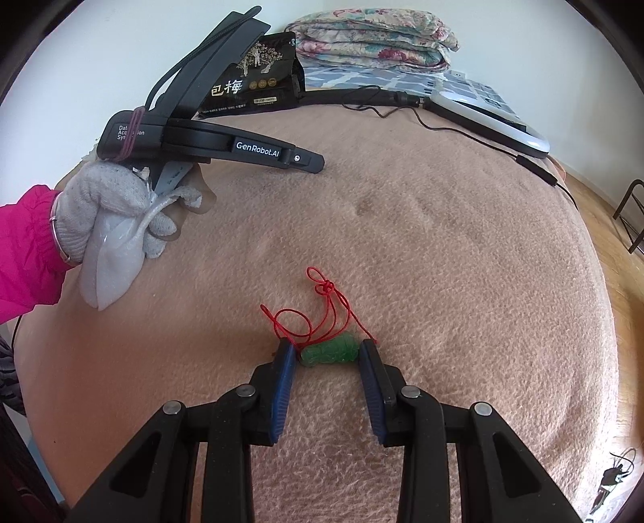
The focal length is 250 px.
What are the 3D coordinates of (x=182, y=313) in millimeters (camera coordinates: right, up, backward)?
(-90, -22, -139)

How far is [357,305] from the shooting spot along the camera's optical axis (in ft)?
0.442

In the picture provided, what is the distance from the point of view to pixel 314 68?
743mm

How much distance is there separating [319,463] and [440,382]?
0.070 m

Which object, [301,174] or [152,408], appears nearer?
[152,408]

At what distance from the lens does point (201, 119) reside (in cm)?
39.1

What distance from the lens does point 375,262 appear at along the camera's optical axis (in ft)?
0.491

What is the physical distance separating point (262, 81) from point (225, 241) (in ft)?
1.178

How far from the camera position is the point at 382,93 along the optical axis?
1.084ft

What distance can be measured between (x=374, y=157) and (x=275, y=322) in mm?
190

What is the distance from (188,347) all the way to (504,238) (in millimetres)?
234

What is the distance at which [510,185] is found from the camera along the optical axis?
200 mm

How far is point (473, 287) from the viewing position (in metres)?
0.135

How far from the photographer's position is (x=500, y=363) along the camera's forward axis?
10.7 cm

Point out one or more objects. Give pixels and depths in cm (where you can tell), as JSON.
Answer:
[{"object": "red cord", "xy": [327, 287]}, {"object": "green jade pendant", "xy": [329, 351], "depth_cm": 11.7}, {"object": "pale pouch", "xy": [109, 262]}]

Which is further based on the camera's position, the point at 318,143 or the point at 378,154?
the point at 318,143

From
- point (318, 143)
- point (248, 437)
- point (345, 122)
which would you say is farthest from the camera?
point (345, 122)

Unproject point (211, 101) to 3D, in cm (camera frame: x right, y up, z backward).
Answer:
(-22.2, 35.2, -36.1)
